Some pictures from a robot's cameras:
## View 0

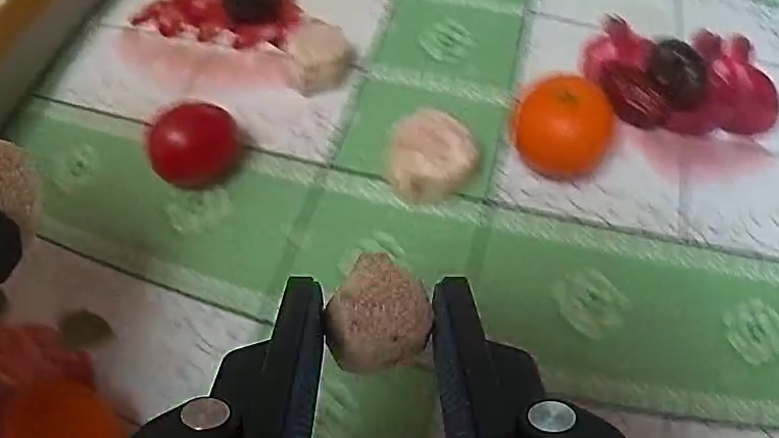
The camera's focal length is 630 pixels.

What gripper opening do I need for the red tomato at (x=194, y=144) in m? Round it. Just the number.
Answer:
0.03
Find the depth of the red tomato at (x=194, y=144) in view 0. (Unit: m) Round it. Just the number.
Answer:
0.20
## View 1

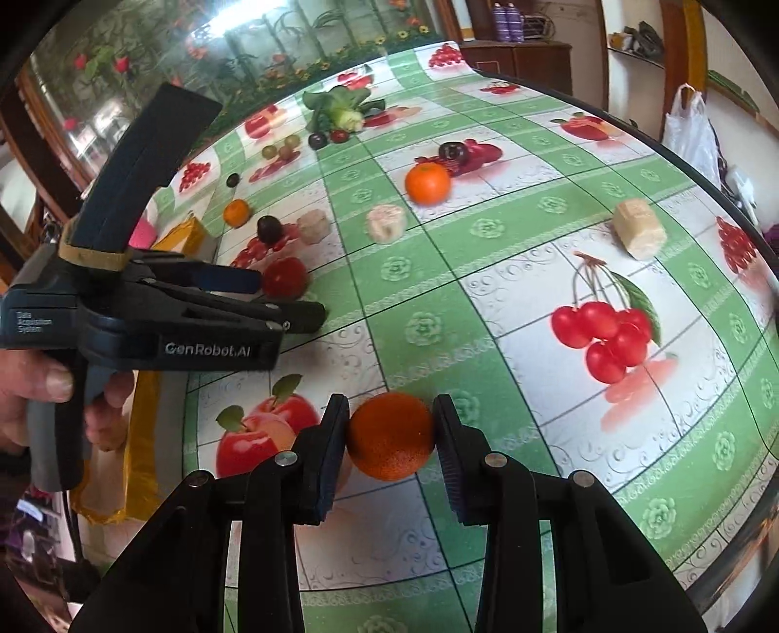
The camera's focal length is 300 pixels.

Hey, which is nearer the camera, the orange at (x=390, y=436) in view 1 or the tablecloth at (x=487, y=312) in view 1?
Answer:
orange
